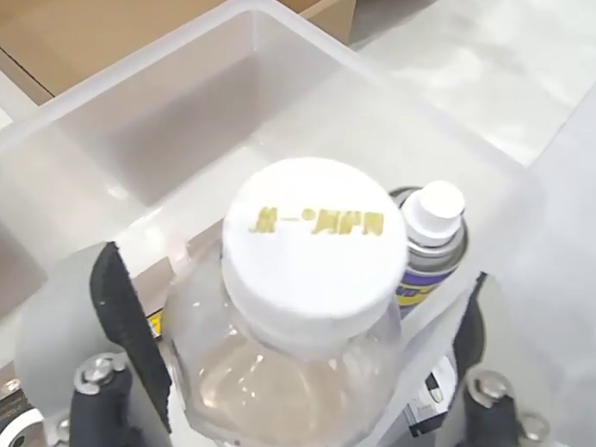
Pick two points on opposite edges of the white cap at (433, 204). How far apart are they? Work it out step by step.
Physical size ≈ 2.3 cm
Edge pixels: (428, 183), (442, 243)
Apparent size = sqrt((442 - 428)^2 + (243 - 183)^2) = 62 px
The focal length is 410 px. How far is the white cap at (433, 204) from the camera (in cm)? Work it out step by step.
Depth = focal length * physical size / apparent size = 410 * 2.3 / 62 = 15.2 cm
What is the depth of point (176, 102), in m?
0.233
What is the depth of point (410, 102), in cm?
20.4
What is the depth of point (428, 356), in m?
0.152
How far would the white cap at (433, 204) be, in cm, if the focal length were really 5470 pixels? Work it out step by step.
Depth = focal length * physical size / apparent size = 5470 * 2.3 / 62 = 202.9 cm
